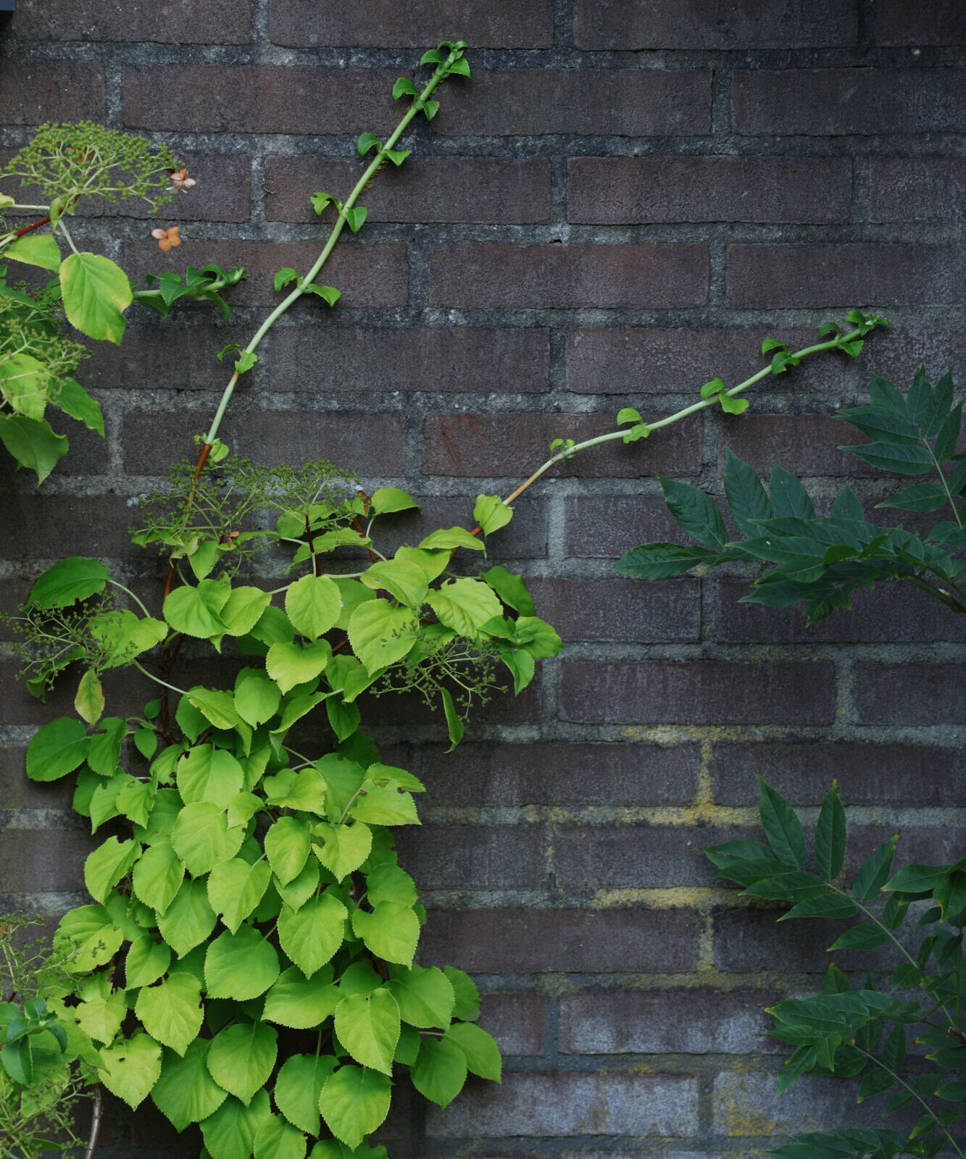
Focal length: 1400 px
Prompt: What distance separates the green vine stem at pixel <335, 229> from the camera, in inches? Format: JSON
Response: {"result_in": 39.8}

Prompt: What distance separates the dark brick at pixel <269, 256> from the camera, in inches? Format: JSON
Response: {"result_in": 40.2}

Prompt: Check the length of the green vine stem at pixel <335, 229>. (in inches) Format: JSON
Response: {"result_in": 13.7}

Prompt: How long is the dark brick at pixel <269, 256>, as best you can tell, in inches? Format: JSON
Response: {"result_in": 8.1}

